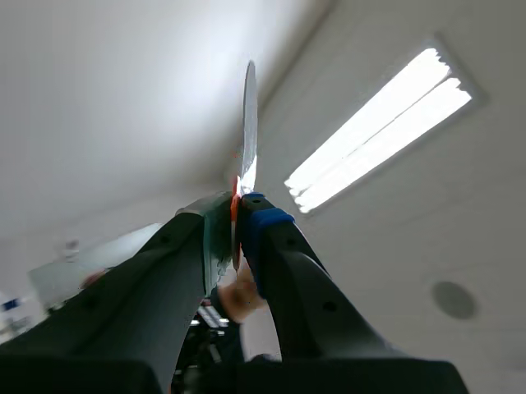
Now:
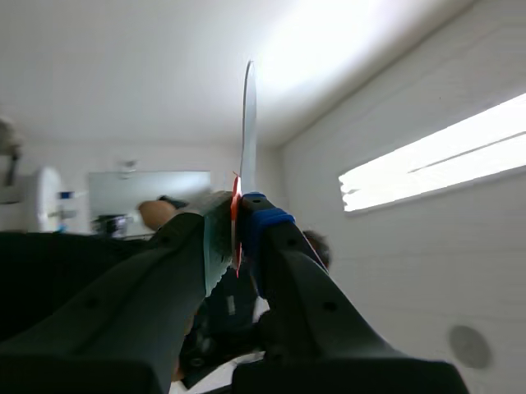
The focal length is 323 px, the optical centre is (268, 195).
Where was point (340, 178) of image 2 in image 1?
[286, 183]
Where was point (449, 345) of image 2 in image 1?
[439, 305]
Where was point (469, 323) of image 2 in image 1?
[448, 279]
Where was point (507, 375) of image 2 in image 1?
[495, 314]
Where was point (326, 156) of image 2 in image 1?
[265, 168]
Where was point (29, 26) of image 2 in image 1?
out of view
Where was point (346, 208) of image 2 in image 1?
[302, 210]
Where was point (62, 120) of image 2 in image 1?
out of view
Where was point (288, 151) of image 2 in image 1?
[228, 175]
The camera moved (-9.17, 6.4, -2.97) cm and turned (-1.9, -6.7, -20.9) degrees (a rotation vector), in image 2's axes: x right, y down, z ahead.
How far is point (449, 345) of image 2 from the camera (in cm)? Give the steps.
Match in image 1: (439, 305)
Lens distortion: small
With the camera's turn undone = (439, 305) rotated by (1.9, 6.7, 20.9) degrees = (434, 363)
Parallax in y = 363 − 345 = 18 px
Pixels from centre = 363 − 195 = 168 px
Depth = (focal length × move down − pixels from centre × move ahead) / parallax = (323 × 6.4 − 168 × (-2.97)) / 18 = (2067.2 − (-498.96)) / 18 = 2566.16 / 18 = 142.6 cm
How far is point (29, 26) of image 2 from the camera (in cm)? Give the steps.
Match in image 1: out of view, so can't triangulate
Depth by eye ≈ 121.4 cm
